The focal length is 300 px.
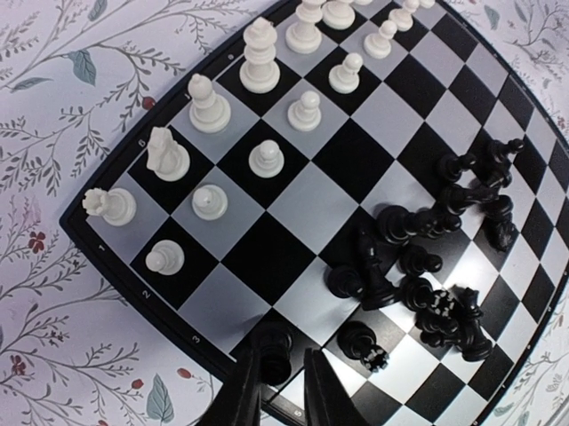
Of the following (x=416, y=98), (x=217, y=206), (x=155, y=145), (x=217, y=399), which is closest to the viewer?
(x=217, y=399)

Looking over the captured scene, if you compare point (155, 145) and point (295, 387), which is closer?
point (155, 145)

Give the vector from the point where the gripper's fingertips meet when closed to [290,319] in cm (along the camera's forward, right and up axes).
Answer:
(4.1, 0.3, 0.1)

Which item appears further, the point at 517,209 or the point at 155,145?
the point at 517,209

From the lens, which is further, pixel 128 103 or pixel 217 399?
pixel 128 103

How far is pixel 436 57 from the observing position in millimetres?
156

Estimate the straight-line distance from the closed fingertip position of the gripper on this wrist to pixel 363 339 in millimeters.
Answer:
51

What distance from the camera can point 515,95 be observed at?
0.531ft

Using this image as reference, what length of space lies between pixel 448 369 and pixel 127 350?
0.596 ft

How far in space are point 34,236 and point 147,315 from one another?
93 millimetres

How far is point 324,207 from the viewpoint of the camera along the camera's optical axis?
0.460 feet

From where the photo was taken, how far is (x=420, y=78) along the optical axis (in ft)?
0.501

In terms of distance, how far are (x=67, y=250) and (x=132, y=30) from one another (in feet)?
0.470

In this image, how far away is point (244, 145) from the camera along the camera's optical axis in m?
0.139

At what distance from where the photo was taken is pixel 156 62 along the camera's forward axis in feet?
0.515

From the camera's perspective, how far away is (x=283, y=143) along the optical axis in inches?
5.56

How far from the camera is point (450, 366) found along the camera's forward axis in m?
0.139

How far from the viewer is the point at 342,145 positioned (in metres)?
0.144

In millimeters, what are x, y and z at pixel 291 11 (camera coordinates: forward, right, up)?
(149, 5, 113)

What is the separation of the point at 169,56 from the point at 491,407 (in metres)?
0.308

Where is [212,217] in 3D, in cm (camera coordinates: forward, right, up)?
(13.1, -3.0, -0.4)

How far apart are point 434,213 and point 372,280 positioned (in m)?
0.047

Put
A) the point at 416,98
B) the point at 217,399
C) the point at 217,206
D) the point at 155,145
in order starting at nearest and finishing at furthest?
the point at 217,399 < the point at 155,145 < the point at 217,206 < the point at 416,98

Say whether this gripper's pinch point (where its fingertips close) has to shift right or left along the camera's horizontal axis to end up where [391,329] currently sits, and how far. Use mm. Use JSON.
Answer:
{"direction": "right", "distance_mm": 55}

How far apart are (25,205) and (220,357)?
0.149m

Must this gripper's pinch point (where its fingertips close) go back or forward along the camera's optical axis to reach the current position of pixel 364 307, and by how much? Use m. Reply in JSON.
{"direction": "forward", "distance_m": 0.031}

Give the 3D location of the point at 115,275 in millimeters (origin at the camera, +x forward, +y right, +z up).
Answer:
(129, -80, -32)
